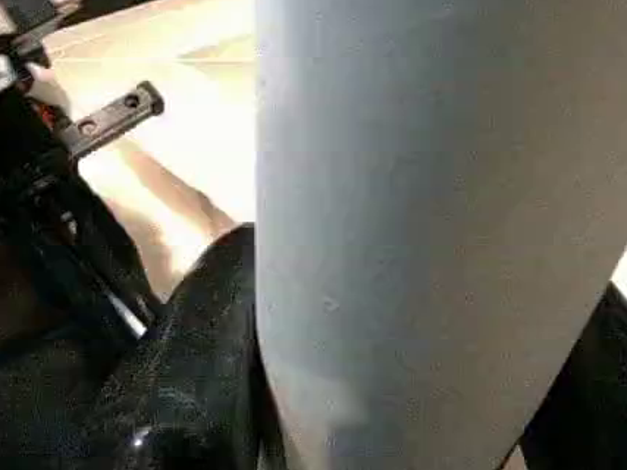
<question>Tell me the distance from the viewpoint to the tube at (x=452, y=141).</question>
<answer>4.5 centimetres</answer>
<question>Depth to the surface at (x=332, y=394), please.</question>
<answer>6.5 centimetres</answer>
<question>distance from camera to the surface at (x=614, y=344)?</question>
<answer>7.0 centimetres</answer>
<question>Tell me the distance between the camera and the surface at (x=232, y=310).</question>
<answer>7.5 centimetres</answer>
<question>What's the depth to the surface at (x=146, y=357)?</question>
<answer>6.8 centimetres</answer>
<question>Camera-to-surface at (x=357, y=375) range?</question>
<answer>6.2 centimetres</answer>
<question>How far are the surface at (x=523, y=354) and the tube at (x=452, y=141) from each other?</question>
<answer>2.9 centimetres</answer>
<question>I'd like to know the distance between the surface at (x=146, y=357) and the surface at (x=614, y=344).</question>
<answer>5.7 centimetres</answer>
